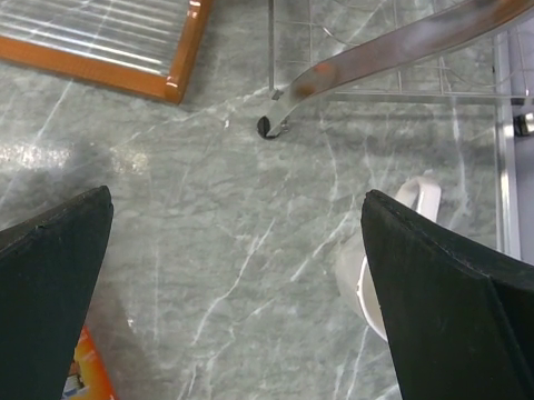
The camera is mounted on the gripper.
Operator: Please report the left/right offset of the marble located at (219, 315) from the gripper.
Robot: From here, 21mm left.
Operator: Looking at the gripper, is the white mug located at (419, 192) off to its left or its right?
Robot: Right for the white mug located at (419, 192).
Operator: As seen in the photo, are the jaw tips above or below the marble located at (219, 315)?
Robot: The jaw tips appear above the marble located at (219, 315) in the photo.
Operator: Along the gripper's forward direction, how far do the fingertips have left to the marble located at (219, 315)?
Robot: The marble located at (219, 315): 52mm.
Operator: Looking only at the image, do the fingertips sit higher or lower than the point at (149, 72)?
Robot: The fingertips are lower in the image.
